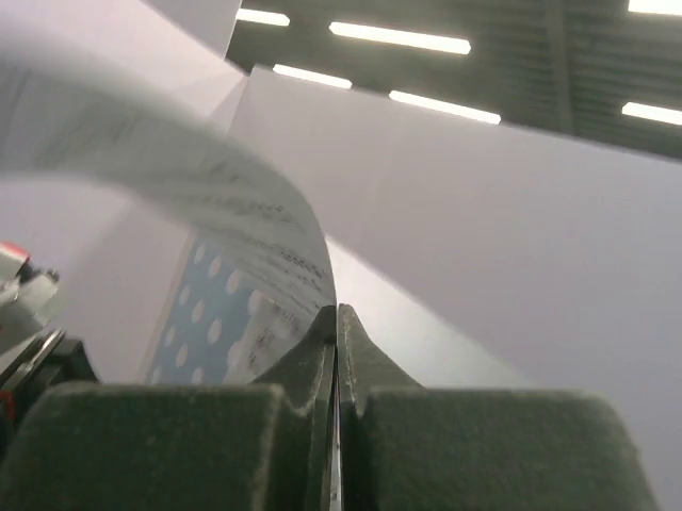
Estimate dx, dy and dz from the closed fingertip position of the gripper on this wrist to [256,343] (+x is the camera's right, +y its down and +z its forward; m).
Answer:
(-0.058, 0.039, 0.144)

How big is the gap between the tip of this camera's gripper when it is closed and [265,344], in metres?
0.147

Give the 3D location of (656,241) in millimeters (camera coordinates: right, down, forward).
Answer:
(396, -23, 518)

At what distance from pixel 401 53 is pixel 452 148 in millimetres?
2738

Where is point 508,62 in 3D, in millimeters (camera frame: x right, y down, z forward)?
(1062, -1255, 2630)

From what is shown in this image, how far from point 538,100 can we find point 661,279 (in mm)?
2708

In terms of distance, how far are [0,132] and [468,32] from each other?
291.6cm

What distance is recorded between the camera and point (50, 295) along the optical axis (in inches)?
10.19

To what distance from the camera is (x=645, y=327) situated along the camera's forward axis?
51.5 centimetres

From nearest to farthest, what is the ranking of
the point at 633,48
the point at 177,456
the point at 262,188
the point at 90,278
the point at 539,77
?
the point at 177,456 → the point at 262,188 → the point at 90,278 → the point at 633,48 → the point at 539,77

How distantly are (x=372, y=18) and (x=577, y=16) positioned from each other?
1319mm

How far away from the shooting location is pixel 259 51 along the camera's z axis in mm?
3951

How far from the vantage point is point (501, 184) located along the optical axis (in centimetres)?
62.5

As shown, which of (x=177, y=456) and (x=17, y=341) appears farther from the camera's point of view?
(x=17, y=341)

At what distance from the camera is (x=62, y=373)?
10.86 inches

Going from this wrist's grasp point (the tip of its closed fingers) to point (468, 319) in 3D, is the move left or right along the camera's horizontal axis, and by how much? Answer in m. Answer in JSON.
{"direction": "right", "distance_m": 0.191}

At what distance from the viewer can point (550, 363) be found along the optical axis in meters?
0.563

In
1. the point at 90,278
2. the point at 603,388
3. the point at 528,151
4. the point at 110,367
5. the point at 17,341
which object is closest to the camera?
the point at 17,341

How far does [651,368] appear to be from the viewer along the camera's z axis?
1.665 ft

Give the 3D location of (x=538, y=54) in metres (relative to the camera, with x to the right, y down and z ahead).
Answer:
(1.169, -1.216, 2.453)

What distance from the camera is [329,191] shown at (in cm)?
77.6

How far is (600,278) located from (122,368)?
0.939 meters

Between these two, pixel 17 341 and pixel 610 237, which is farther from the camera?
pixel 610 237

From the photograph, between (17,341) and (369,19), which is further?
(369,19)

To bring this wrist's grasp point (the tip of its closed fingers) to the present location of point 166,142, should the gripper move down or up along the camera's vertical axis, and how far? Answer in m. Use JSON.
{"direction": "up", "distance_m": 0.063}

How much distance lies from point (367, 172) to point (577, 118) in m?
2.677

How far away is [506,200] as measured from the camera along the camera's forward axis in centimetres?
61.8
